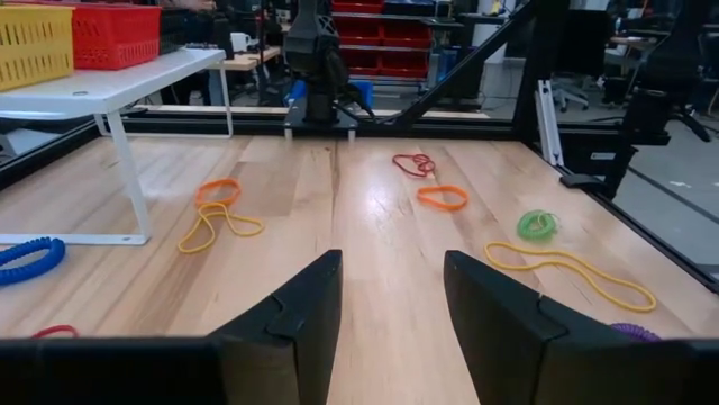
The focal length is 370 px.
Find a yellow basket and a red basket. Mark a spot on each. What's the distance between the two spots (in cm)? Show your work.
Yellow basket: pixel (36, 26), depth ≈ 28.7 cm
Red basket: pixel (408, 34), depth ≈ 360.1 cm
Gap across the image ≈ 171.4 cm
Depth gap = 360.1 − 28.7 = 331.4 cm
Straight-line distance = √(gap across the image² + depth gap²) = √(171.4² + 331.4²) = 373.1 cm
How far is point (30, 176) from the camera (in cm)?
45.6
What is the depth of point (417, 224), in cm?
39.2
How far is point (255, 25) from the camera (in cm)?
219.4
